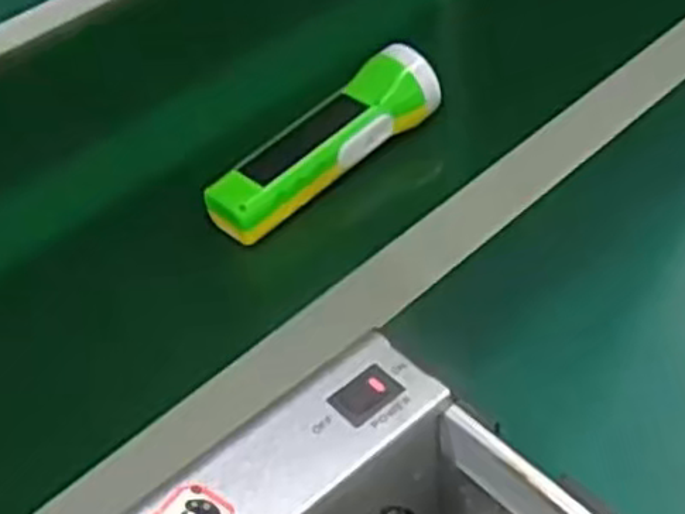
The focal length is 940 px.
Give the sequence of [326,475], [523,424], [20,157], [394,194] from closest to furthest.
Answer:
[326,475] < [523,424] < [394,194] < [20,157]

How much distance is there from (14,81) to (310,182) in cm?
31.2

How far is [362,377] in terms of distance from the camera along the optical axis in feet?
0.989

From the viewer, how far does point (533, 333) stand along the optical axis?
508 millimetres

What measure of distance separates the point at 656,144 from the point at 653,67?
0.085m

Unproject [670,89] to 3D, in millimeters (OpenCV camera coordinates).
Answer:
(219, -112, 628)

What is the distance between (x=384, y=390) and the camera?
0.297 metres

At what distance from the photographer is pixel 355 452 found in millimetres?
284

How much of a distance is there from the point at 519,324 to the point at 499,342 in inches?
0.69

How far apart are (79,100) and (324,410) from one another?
566 millimetres

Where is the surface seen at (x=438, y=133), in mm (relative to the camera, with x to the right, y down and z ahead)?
(68, -88, 668)

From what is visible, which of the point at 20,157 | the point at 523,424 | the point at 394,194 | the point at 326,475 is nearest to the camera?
the point at 326,475

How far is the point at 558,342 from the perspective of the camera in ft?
1.662

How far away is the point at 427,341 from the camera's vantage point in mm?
495

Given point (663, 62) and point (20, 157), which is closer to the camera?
point (663, 62)

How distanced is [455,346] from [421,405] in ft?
0.676

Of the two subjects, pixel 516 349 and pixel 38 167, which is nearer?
pixel 516 349

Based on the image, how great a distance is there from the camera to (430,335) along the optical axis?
1.634ft

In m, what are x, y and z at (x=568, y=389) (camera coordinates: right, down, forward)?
(0.119, 0.069, 0.495)

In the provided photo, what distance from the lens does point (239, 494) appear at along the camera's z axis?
275mm

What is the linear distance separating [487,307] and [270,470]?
10.19 inches

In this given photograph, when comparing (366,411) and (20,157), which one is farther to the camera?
(20,157)

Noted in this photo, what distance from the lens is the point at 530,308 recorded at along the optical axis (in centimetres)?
51.8
